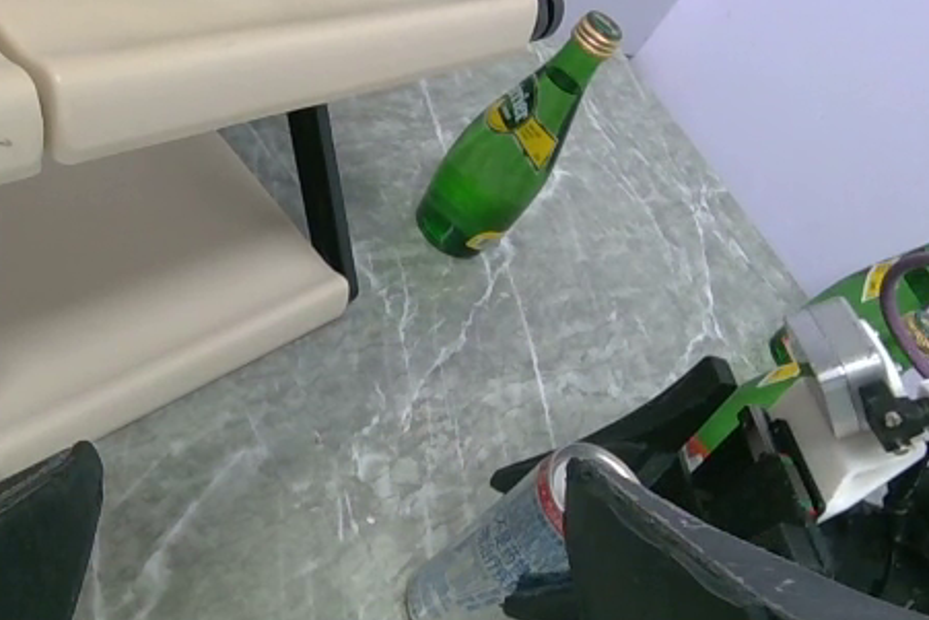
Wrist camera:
If one person said the bottle at pixel x=495, y=169 is left of the top tier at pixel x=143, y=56 and another said the top tier is left of the bottle at pixel x=495, y=169, which claim would be right, the second claim or the first claim?

The second claim

Under the rule 'ignore the bottle at pixel x=495, y=169 unless it is the farther of it and the top tier from the lens', is the bottle at pixel x=495, y=169 ignored?

No

For someone standing across from the camera and looking straight back at it, is the top tier to the left or right of the bottle at pixel x=495, y=169?

Right

